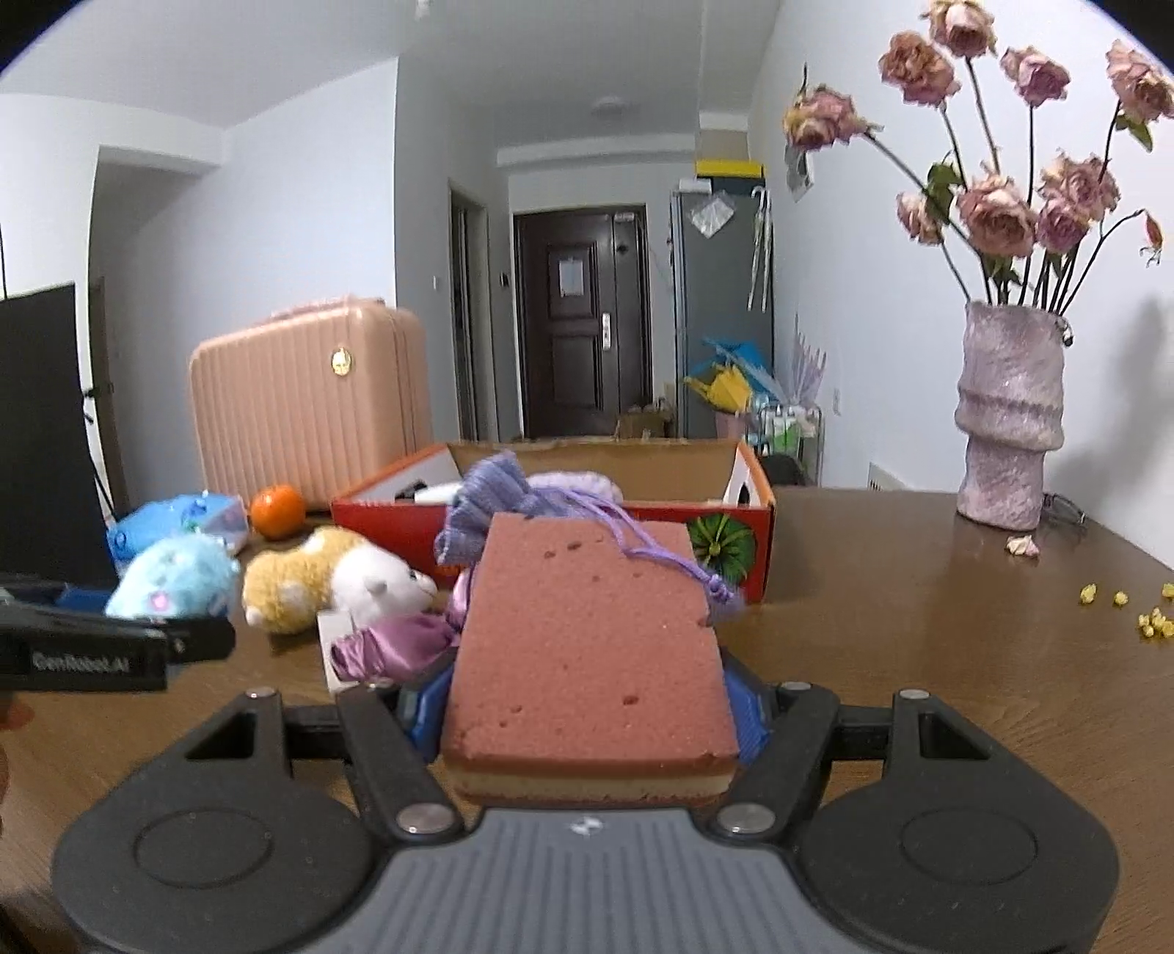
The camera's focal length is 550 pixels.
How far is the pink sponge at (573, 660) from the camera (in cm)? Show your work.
Actual span ≈ 6.3 cm
Opposite edges: (457, 658), (721, 664)
Span in the image = √((721 − 457)² + (664 − 658)²) = 264 px
Distance from the camera = focal length × actual span ÷ span in the image = 550 × 6.3 ÷ 264 = 13.1 cm
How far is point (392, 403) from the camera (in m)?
0.56
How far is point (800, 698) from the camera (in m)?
0.09
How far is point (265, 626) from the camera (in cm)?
31.2
